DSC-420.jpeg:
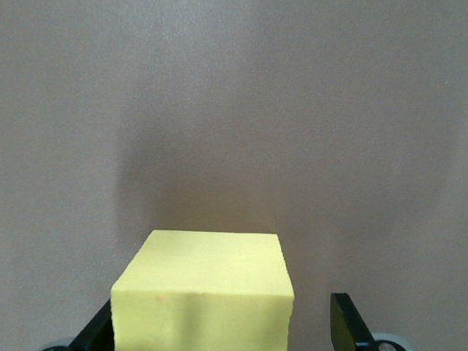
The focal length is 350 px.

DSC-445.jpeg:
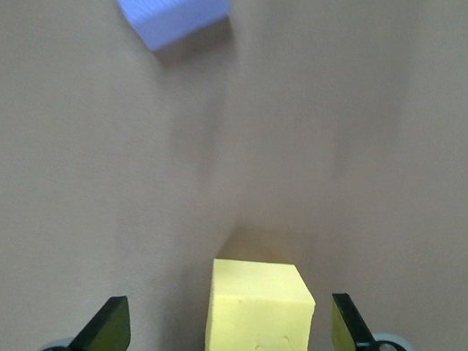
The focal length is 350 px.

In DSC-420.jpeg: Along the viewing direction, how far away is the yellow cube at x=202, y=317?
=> The yellow cube at x=202, y=317 lies at roughly 11.2 cm from the camera.
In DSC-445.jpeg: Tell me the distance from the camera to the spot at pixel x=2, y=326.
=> The distance between the lens and the spot at pixel x=2, y=326 is 25.3 cm.
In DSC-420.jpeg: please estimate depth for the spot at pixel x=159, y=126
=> Measured from the camera, the spot at pixel x=159, y=126 is 16.3 cm away.
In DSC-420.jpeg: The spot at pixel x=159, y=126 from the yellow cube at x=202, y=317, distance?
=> The 3D distance between the spot at pixel x=159, y=126 and the yellow cube at x=202, y=317 comes to 8.9 cm.
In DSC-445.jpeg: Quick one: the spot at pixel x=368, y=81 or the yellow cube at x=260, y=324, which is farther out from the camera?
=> Of the yellow cube at x=260, y=324 and the spot at pixel x=368, y=81, the camera is farther from the spot at pixel x=368, y=81.
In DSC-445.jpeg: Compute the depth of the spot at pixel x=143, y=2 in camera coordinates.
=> Along the camera's viewing axis, the spot at pixel x=143, y=2 is 18.0 cm out.
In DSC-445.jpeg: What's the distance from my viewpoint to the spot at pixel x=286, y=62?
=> From where the picture was taken, the spot at pixel x=286, y=62 is about 24.2 cm away.
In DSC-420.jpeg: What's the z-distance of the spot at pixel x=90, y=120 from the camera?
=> The range from the camera to the spot at pixel x=90, y=120 is 16.3 cm.
